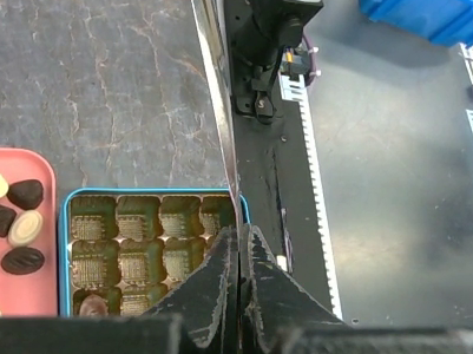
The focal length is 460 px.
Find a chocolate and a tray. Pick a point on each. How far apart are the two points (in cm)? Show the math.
Chocolate: at (27, 192), depth ≈ 44.3 cm
Tray: at (30, 295), depth ≈ 41.9 cm
Difference across the image ≈ 9.4 cm
Depth difference = 44.3 - 41.9 = 2.4 cm
Total distance = √(difference across the image² + depth difference²) = √(9.4² + 2.4²) = 9.7 cm
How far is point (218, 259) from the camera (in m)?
0.11
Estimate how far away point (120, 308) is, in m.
0.44
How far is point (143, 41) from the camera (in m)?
0.58
